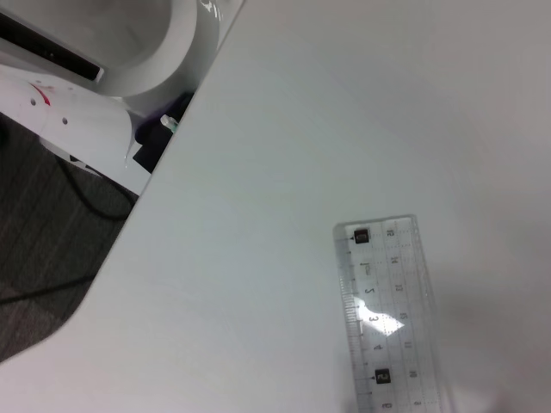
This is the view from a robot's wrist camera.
Find the distance between the ruler at x=387, y=319 and the camera. I need it in cm. A rough figure will do. Don't use digits.
nineteen centimetres

Say which is nearer to the lens: point x=315, y=13 or point x=129, y=31.
point x=315, y=13

Estimate how far from the lens point x=257, y=218 is. I need it in cm. A rough figure will do. Don't use digits.
twenty centimetres

Find the depth of point x=260, y=237. I need it in cm. A rough figure will do. Don't use digits.
twenty centimetres

The ruler at x=387, y=319 and point x=222, y=52: distance? I need it in cm. A rough figure will do. Don't use digits.
twelve centimetres

